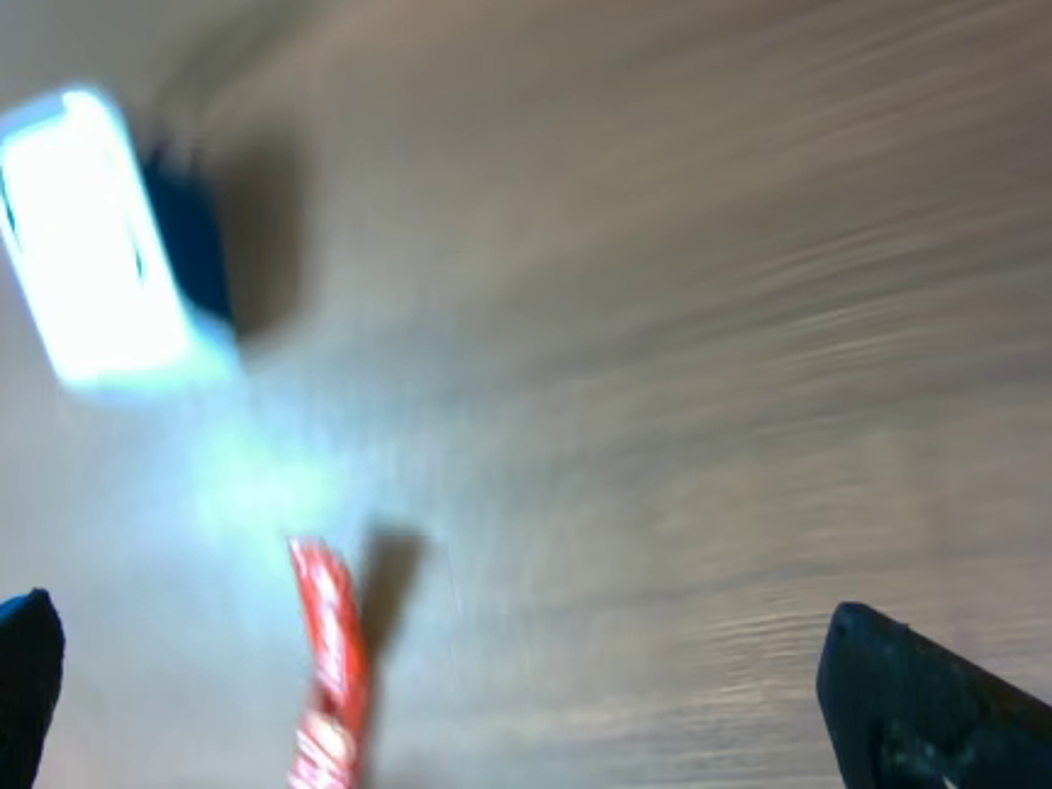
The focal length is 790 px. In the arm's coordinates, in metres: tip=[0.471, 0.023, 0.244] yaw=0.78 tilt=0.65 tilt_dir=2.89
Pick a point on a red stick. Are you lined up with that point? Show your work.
Red stick: at (329, 653)
Spot straight below the gripper: (665, 500)
Offset right in the picture ≈ -0.152 m
Offset up in the picture ≈ -0.074 m
Picture right, in the arm's axes = (cos(yaw), sin(yaw)) = (cos(0.78), sin(0.78)) = (0.711, 0.703)
Picture up, in the arm's axes = (-sin(yaw), cos(yaw)) = (-0.703, 0.711)
Move = offset right · picture right + offset up · picture up = -0.152 · (0.711, 0.703) + (-0.074) · (-0.703, 0.711) = (-0.056, -0.159) m
Target = tip + move = (0.471, 0.023) + (-0.056, -0.159) = (0.415, -0.136) m
Length of the move = √((-0.056)² + (-0.159)²) = 0.169 m
Lined up (within 0.02 m)? 0.169 ≥ 0.02, so no
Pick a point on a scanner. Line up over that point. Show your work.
Scanner: at (96, 242)
Spot straight below the gripper: (665, 500)
Offset right in the picture ≈ -0.246 m
Offset up in the picture ≈ 0.117 m
Picture right, in the arm's axes = (cos(yaw), sin(yaw)) = (cos(0.78), sin(0.78)) = (0.711, 0.703)
Picture up, in the arm's axes = (-sin(yaw), cos(yaw)) = (-0.703, 0.711)
Move = offset right · picture right + offset up · picture up = -0.246 · (0.711, 0.703) + 0.117 · (-0.703, 0.711) = (-0.257, -0.090) m
Target = tip + move = (0.471, 0.023) + (-0.257, -0.090) = (0.214, -0.067) m
Length of the move = √((-0.257)² + (-0.090)²) = 0.272 m
Lined up to begin with (within 0.02 m)? 0.272 ≥ 0.02, so no
